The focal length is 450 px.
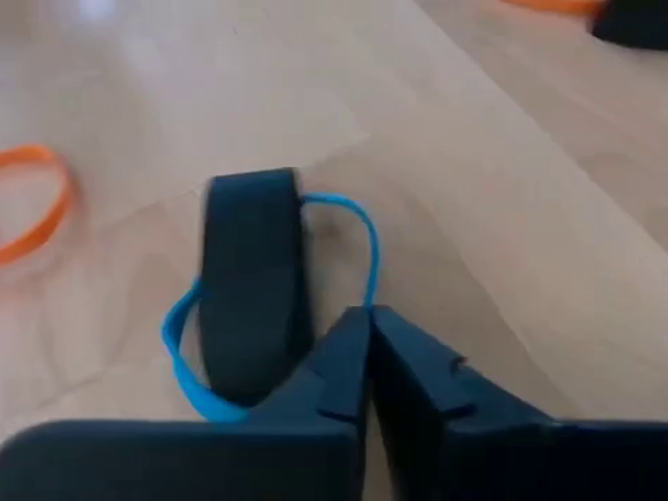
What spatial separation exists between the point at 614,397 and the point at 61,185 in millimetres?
158

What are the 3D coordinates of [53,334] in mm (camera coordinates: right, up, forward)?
(-74, -22, 117)

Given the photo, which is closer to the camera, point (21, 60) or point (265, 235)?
point (265, 235)

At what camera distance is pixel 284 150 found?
13.9 cm

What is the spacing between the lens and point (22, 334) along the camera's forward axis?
11.8 centimetres

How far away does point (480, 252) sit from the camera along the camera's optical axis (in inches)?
4.61

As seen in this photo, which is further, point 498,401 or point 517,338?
point 517,338

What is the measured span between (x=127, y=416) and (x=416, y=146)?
0.106 metres

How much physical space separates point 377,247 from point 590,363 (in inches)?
2.24

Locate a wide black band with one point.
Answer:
(252, 279)

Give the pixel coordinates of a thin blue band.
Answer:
(373, 247)

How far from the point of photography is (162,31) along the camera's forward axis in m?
0.172

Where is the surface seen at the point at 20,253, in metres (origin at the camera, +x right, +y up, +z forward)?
(-0.089, -0.001, 0.126)

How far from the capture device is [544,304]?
4.30 inches

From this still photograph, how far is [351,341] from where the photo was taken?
8.4cm

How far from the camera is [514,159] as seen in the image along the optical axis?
13.0cm

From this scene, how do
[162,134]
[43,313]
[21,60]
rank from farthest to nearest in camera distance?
1. [21,60]
2. [162,134]
3. [43,313]

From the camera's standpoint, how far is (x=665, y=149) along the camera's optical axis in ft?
0.416

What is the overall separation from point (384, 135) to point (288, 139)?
3.0 cm
